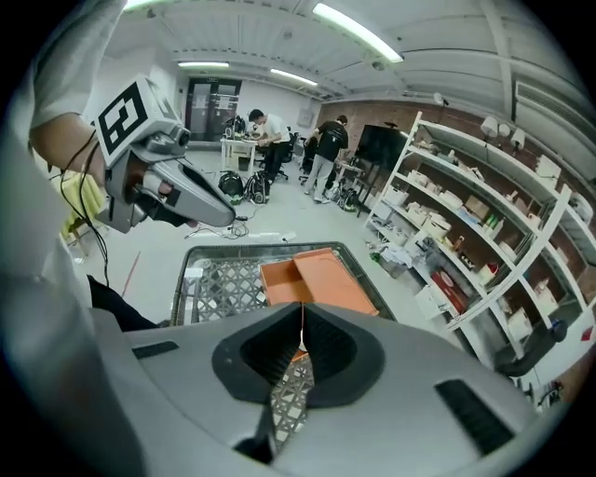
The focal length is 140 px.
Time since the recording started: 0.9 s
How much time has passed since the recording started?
0.9 s have passed since the recording started.
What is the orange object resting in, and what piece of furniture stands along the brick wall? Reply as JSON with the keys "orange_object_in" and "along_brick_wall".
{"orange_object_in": "a dark-rimmed crate or tray with a patterned base", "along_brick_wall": "white shelves"}
What's the distance from my viewpoint to the point at 328,187? Answer in feet.
Close to 9.6 feet.
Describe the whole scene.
This is a wide fisheye view of an indoor workroom with bright ceiling lights and a pale floor, seen from just behind a grey gripper with black fingertips. Someone close by on the left has a second gripper with a black-and-white square marker on it. Two people stand near tables in the background, and loaded white shelves line the right side.
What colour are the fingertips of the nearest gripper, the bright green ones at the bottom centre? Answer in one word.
Black
how far away is the box at 317,280 from the camera in this shot
Answer in feet.
Depth: 1.2 feet.
